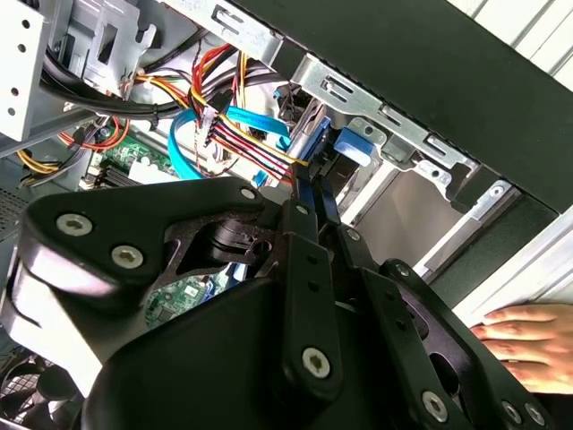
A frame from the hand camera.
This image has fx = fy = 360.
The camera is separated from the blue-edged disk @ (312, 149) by seventeen centimetres.
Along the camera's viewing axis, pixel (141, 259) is seven centimetres out.
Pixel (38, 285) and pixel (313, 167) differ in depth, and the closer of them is pixel (38, 285).
